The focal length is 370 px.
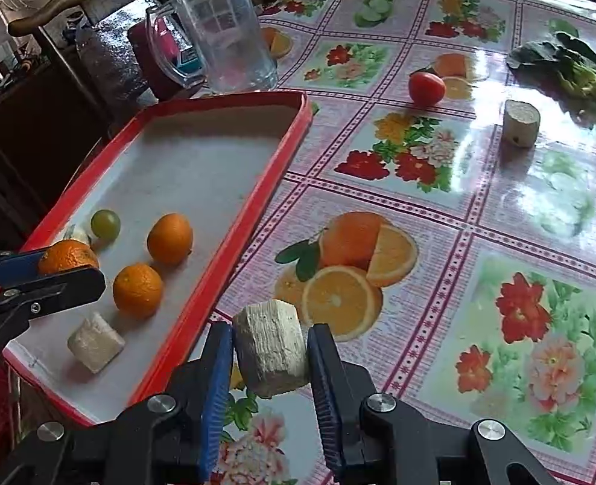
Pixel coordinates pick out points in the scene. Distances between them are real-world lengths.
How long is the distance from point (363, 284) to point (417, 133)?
0.150 meters

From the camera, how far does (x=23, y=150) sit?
0.961 m

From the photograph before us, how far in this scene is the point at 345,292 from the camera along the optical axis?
0.210 metres

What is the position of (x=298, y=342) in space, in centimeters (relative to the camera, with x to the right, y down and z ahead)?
(0.1, 3.1, 11.4)

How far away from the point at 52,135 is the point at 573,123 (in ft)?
4.355

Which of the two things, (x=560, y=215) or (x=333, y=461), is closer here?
(x=333, y=461)

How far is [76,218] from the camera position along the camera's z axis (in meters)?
0.319

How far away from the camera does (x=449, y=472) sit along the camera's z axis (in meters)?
0.065

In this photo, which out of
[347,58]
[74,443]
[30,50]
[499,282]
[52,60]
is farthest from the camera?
[30,50]

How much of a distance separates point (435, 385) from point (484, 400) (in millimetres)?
26

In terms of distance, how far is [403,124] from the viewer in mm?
300

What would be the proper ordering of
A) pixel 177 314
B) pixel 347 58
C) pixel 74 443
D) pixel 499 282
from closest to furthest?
pixel 74 443 < pixel 499 282 < pixel 177 314 < pixel 347 58

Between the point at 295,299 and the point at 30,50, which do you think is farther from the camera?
the point at 30,50

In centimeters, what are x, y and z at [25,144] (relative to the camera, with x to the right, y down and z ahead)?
(-89.6, -32.7, 95.6)

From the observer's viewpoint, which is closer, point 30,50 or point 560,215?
point 560,215

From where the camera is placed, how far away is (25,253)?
0.170m

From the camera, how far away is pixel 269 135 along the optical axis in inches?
12.88

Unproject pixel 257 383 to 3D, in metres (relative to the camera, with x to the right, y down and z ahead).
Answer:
(-0.012, 0.044, 0.109)

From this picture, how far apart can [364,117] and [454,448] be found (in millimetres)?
299

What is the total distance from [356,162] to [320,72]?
0.176m

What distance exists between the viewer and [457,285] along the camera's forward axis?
19.5cm

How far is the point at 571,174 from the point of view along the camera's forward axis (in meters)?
0.220

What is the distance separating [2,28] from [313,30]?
5.032 meters
